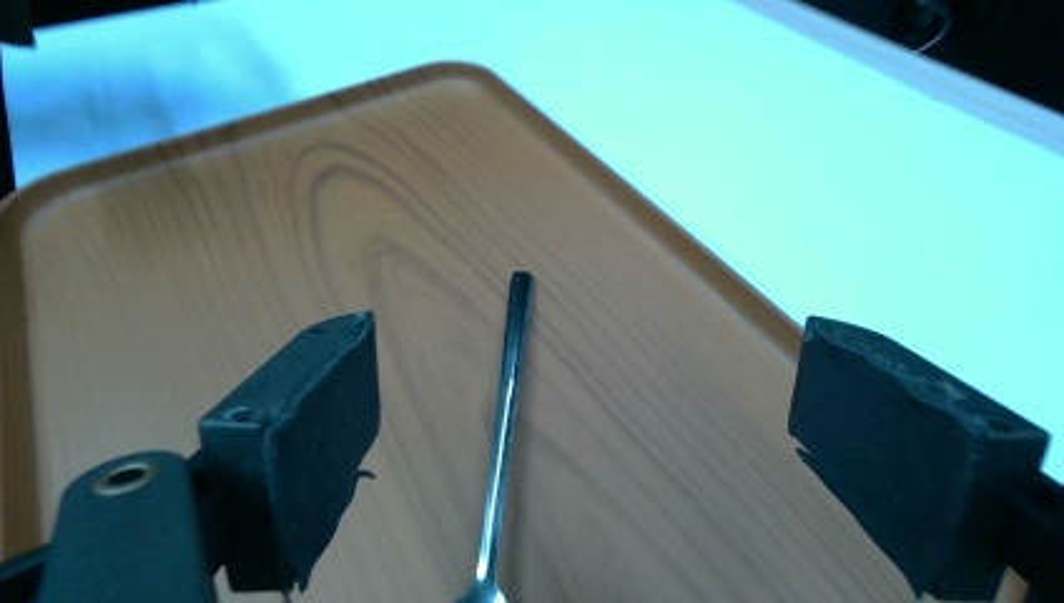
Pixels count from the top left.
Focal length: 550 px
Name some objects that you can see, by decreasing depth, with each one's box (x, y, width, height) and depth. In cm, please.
1. metal spoon: [459, 271, 73, 332]; 20.5 cm
2. brown wooden tray: [0, 65, 911, 538]; 19.0 cm

